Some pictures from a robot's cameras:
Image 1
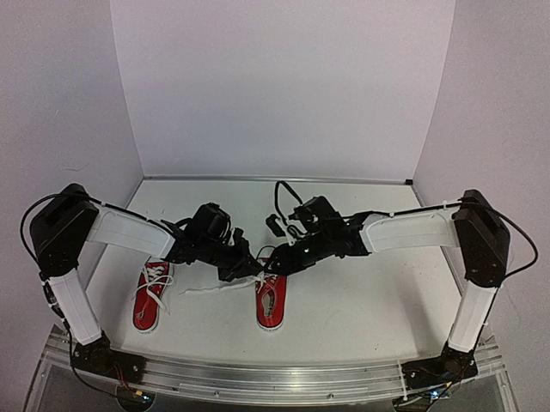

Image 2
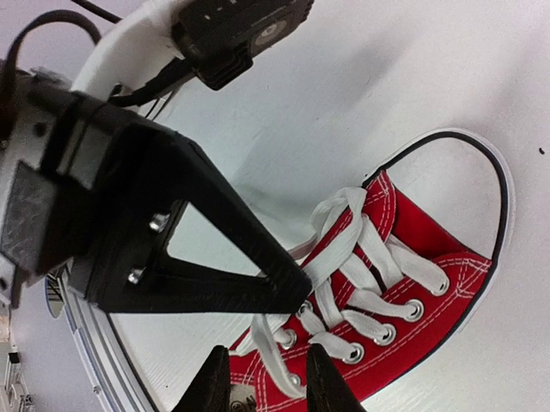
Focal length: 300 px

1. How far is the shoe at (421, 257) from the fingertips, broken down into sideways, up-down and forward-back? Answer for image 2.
Right by 6.4 centimeters, up by 1.7 centimeters, forward by 3.2 centimeters
